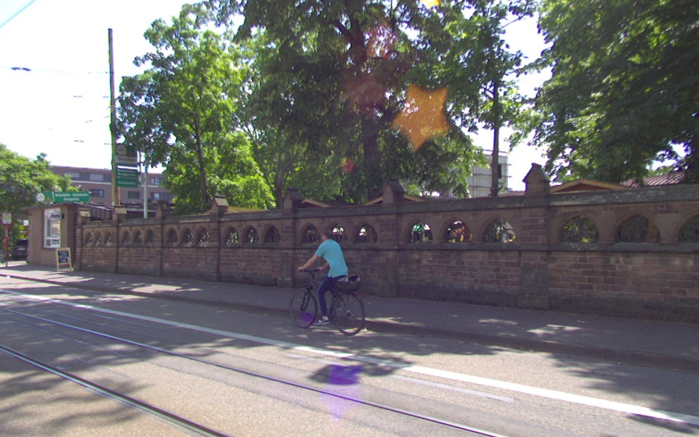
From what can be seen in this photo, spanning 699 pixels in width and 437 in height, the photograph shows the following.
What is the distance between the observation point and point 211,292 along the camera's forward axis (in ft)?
47.9

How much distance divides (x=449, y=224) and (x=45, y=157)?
40.3 metres

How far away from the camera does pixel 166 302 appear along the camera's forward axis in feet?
44.0

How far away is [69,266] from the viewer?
23480mm

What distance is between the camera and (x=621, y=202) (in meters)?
9.38

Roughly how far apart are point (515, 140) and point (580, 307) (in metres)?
24.7

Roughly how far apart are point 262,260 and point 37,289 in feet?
26.9

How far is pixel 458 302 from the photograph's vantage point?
11.2m

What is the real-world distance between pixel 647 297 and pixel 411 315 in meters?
4.10

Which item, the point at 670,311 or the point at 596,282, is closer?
the point at 670,311

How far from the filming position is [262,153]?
110 feet

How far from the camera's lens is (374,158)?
17231 millimetres

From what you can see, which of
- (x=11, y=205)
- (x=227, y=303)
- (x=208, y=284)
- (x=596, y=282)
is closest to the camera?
(x=596, y=282)

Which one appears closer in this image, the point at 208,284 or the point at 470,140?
the point at 208,284

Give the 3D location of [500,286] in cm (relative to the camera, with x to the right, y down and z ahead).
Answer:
(313, 138, 1069)

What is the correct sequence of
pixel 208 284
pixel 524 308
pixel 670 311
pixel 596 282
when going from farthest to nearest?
pixel 208 284, pixel 524 308, pixel 596 282, pixel 670 311

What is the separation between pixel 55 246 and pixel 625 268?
1161 inches

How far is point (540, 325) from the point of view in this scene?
8.74 metres

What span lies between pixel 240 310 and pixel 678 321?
28.4 ft

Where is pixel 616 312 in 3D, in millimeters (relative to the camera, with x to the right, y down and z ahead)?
(4782, 1638, 9294)

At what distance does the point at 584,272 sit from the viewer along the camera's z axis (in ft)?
31.8

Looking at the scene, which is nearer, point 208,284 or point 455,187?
point 208,284

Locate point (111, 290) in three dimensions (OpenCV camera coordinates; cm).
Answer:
(-769, 225, 1591)
